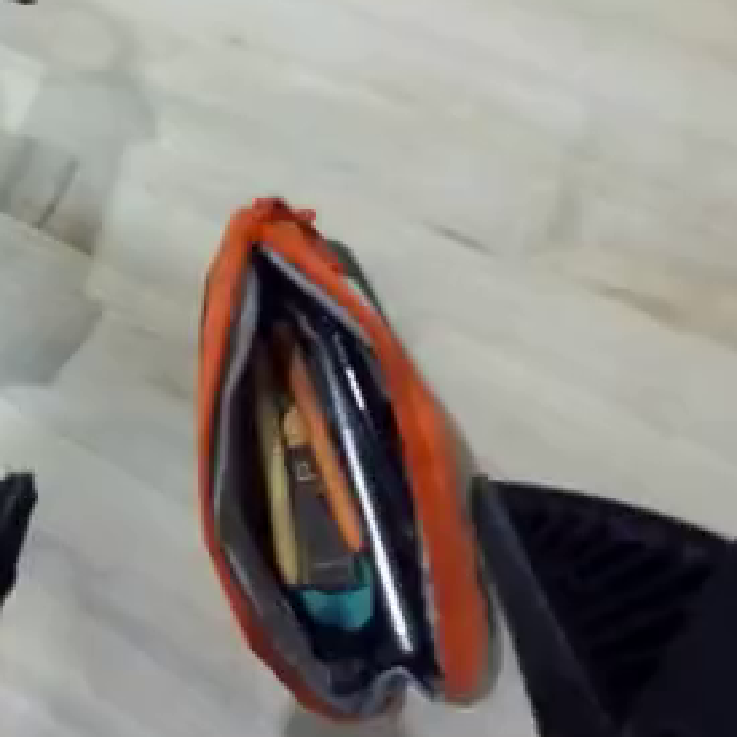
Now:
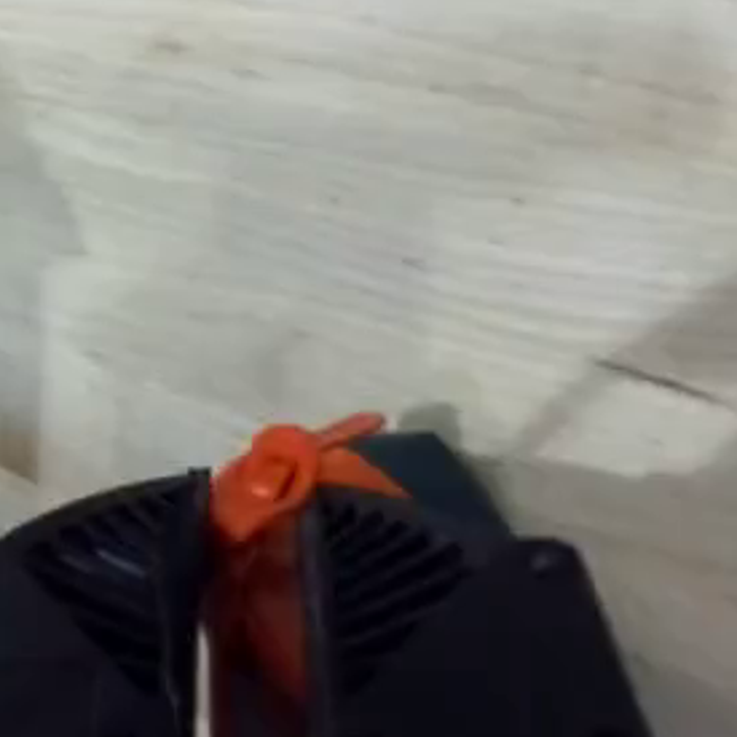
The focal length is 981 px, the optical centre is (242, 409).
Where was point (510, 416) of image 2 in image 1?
[389, 250]
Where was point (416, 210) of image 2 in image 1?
[356, 144]
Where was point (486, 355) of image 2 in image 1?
[377, 218]
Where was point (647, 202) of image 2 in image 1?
[470, 159]
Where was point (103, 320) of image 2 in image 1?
[160, 173]
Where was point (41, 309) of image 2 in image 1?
[121, 162]
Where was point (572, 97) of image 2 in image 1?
[444, 106]
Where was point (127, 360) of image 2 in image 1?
[170, 196]
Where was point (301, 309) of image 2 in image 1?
[282, 183]
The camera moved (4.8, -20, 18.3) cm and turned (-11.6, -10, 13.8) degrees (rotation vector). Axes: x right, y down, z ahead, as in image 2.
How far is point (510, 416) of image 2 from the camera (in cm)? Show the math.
In image 1: (389, 250)
Lens distortion: small
With the camera's turn undone = (389, 250) rotated by (11.6, 10, -13.8) degrees = (511, -30)
Disparity in y = -30 - 416 = -446 px
Pixels from centre = -30 - 409 = -439 px
Depth = (focal length * move down - pixels from centre * move ahead) / disparity = (981 * (-20) - (-439) * 18.3) / (-446) = (-19620 - (-8033.7)) / (-446) = -11586.3 / (-446) = 26.0 cm
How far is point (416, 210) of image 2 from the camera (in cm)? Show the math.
In image 1: (356, 144)
Lens distortion: small
With the camera's turn undone = (356, 144) rotated by (11.6, 10, -13.8) degrees = (450, -141)
Disparity in y = -141 - 210 = -351 px
Pixels from centre = -141 - 409 = -550 px
Depth = (focal length * move down - pixels from centre * move ahead) / disparity = (981 * (-20) - (-550) * 18.3) / (-351) = (-19620 - (-10065)) / (-351) = -9555 / (-351) = 27.2 cm
